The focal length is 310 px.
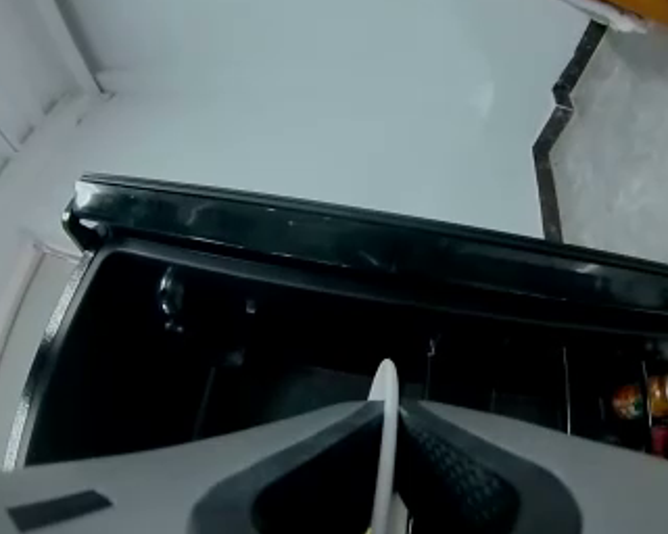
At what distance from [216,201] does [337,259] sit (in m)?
0.112

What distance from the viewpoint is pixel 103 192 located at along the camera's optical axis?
10.84 inches

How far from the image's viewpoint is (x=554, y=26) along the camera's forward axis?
0.855 meters

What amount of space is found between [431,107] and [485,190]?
515 mm

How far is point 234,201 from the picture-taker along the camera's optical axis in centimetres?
25.5

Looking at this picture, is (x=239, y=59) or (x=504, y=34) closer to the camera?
(x=504, y=34)

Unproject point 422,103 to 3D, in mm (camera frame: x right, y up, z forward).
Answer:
(410, 794, 1369)

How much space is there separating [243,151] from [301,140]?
0.870 ft

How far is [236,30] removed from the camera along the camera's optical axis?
126.4cm

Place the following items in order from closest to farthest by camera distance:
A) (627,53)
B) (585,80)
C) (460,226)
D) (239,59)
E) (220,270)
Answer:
1. (460,226)
2. (220,270)
3. (627,53)
4. (585,80)
5. (239,59)

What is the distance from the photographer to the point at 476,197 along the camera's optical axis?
1201mm

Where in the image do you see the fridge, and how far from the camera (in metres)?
[426, 324], 0.281 metres

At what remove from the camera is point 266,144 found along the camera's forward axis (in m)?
1.372

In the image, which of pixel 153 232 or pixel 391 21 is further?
pixel 391 21

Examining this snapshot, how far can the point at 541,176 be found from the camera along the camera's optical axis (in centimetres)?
123.0

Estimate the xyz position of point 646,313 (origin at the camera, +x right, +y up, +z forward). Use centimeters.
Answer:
(28.5, -4.9, 20.8)

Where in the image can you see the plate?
[378,495]

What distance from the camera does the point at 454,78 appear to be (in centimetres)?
121.1

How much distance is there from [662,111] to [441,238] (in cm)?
97.8
